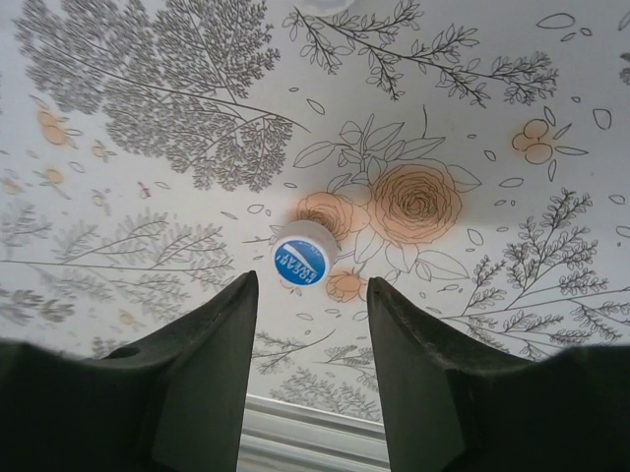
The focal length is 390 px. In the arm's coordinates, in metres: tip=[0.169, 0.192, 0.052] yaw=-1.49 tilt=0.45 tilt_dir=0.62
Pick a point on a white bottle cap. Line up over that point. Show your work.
White bottle cap: pixel (305, 251)
Where the gripper would land: (330, 245)
Gap right in the image ≈ -0.011 m
Gap up in the image ≈ -0.002 m
Image right, in the arm's axes = (cos(yaw), sin(yaw)) = (cos(-1.49), sin(-1.49)) = (0.081, -0.997)
Image up, in the arm's axes = (-sin(yaw), cos(yaw)) = (0.997, 0.081)
Move = gap right · image right + gap up · image up = -0.011 · (0.081, -0.997) + (-0.002) · (0.997, 0.081) = (-0.003, 0.011) m
New position = tip + move = (0.169, 0.192) + (-0.003, 0.011) = (0.166, 0.203) m
Distance to move = √((-0.003)² + 0.011²) = 0.011 m
Lined up before the move (within 0.02 m)? 0.011 < 0.02, so yes
